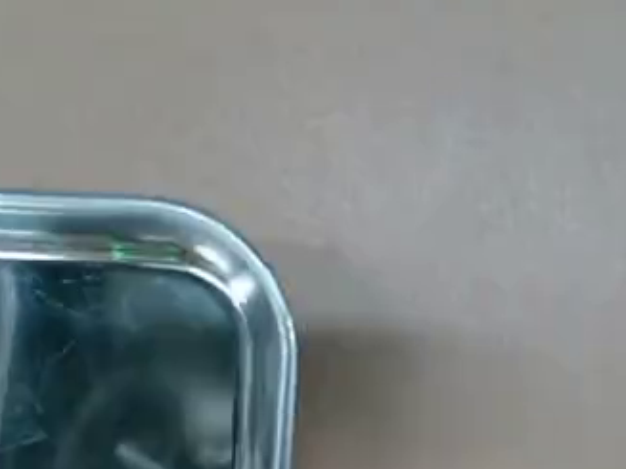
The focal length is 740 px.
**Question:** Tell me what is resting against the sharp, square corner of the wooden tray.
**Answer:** The tray's corner is rounded rather than square, and it looks like shiny metal rather than wood, with nothing resting against that corner.

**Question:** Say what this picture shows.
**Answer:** A blurry close view shows the rounded corner of a shiny metal tray at the lower left, on a plain greyish-beige surface with a soft shadow beside it.

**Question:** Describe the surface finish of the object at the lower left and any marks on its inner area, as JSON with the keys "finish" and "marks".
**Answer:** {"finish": "shiny and reflective", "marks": "thin, light scratch-like lines"}

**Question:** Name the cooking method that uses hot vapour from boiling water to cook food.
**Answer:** Steaming

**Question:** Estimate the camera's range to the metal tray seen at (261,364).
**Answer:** 0.149m

